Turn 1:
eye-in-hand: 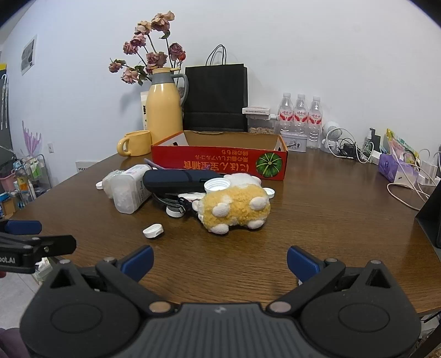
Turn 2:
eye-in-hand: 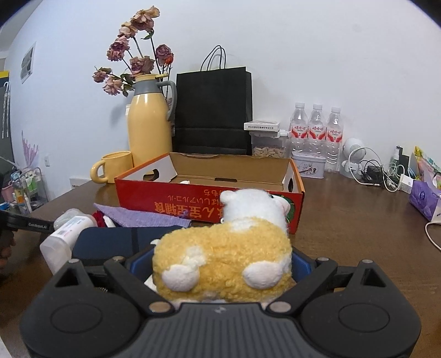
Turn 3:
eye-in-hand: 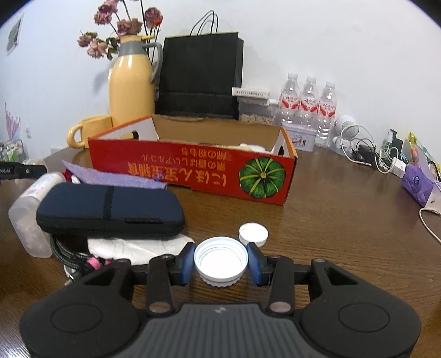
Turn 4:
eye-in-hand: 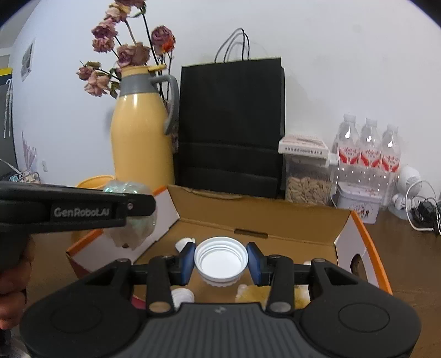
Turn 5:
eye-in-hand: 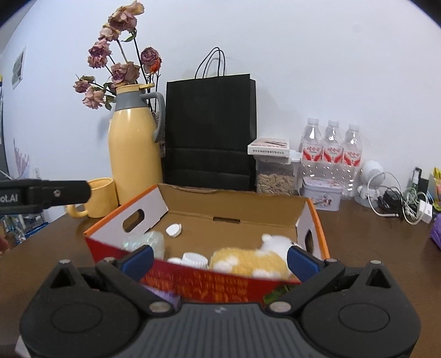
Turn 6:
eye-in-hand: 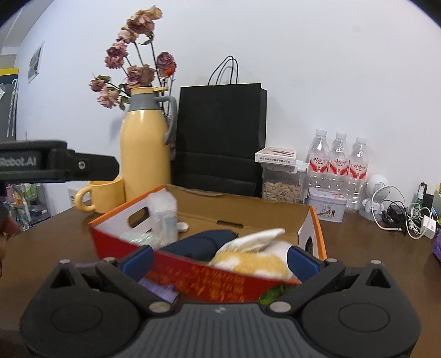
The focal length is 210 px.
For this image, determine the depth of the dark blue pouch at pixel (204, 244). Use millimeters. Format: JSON {"result_mm": 284}
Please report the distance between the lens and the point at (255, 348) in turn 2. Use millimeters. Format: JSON {"result_mm": 39}
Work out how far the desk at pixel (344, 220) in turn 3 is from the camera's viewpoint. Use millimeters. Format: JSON {"result_mm": 252}
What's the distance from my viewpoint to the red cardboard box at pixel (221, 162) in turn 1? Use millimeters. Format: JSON {"result_mm": 460}
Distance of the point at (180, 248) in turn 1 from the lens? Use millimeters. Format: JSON {"result_mm": 257}
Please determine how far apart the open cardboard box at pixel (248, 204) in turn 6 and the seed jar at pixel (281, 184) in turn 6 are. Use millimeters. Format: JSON {"result_mm": 138}
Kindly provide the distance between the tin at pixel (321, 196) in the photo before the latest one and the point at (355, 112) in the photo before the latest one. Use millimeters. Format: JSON {"result_mm": 292}
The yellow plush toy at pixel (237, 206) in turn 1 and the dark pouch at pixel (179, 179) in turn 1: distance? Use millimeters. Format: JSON {"result_mm": 108}
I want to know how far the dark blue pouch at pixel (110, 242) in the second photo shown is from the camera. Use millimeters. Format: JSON {"result_mm": 188}
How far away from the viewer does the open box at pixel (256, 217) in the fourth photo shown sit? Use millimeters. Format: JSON {"result_mm": 333}
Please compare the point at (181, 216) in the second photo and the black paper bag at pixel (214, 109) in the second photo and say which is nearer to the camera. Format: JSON {"result": "point at (181, 216) in the second photo"}
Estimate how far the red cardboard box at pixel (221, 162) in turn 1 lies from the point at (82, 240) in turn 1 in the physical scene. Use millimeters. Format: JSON {"result_mm": 327}
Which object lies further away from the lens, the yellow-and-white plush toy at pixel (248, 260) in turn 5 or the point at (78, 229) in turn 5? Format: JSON {"result": "point at (78, 229) in turn 5"}
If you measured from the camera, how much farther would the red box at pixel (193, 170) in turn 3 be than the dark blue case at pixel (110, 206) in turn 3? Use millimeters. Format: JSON {"result_mm": 118}
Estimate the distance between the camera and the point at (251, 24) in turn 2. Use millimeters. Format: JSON {"result_mm": 538}
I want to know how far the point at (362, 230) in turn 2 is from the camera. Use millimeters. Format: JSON {"result_mm": 302}
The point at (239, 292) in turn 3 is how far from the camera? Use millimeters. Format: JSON {"result_mm": 155}
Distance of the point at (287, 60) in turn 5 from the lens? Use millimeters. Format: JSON {"result_mm": 477}
